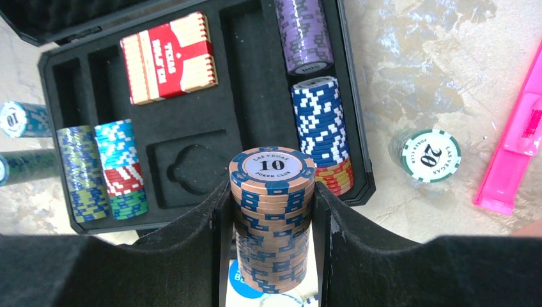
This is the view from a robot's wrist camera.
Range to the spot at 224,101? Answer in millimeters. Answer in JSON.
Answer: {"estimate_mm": 254}
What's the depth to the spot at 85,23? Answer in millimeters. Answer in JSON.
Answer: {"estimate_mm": 282}
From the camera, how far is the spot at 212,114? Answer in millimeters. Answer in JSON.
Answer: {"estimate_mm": 259}
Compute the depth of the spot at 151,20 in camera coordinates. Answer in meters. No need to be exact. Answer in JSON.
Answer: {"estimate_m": 0.27}
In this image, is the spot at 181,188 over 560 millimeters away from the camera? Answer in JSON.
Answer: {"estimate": false}
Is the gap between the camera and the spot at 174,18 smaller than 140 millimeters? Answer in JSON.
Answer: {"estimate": false}
